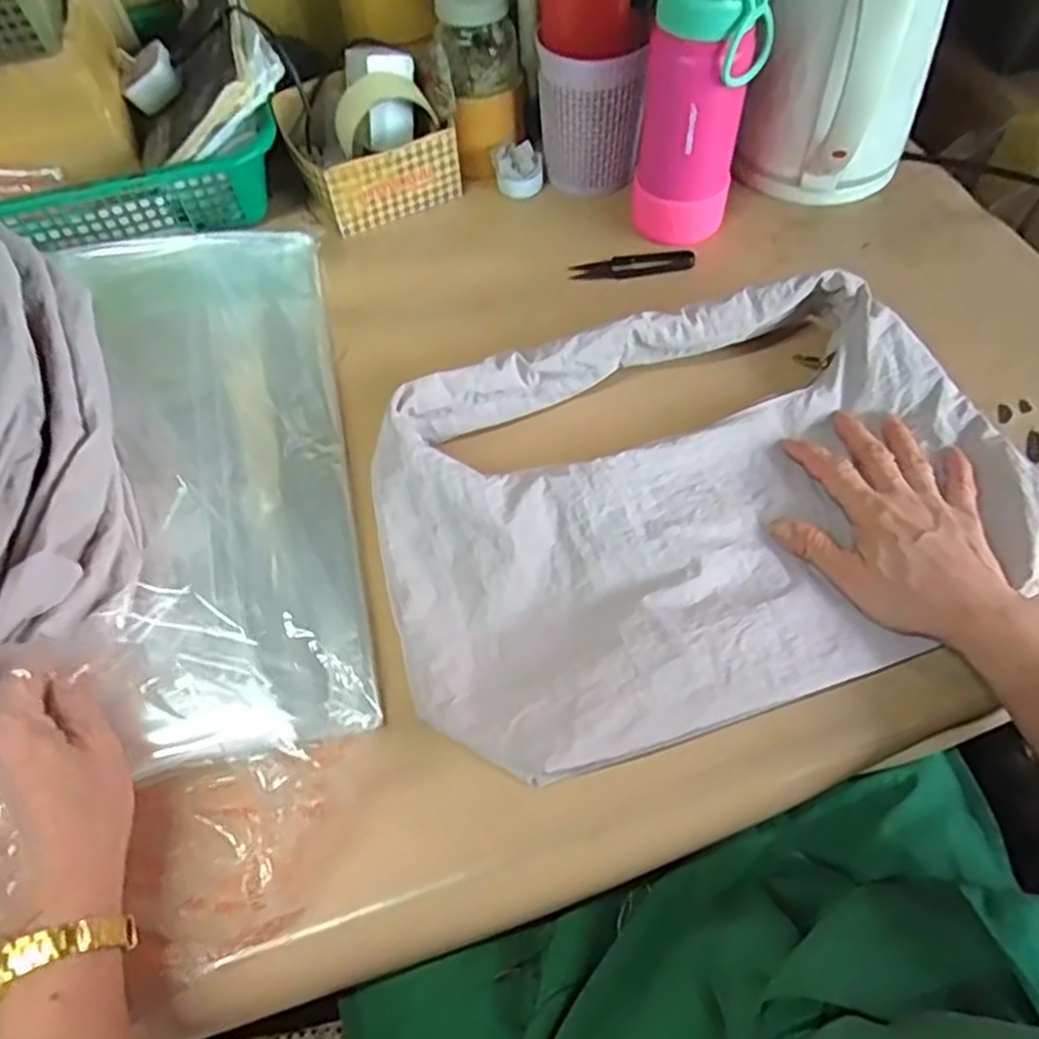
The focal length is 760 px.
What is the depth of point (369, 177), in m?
0.641
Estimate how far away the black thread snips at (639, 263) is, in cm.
62.0
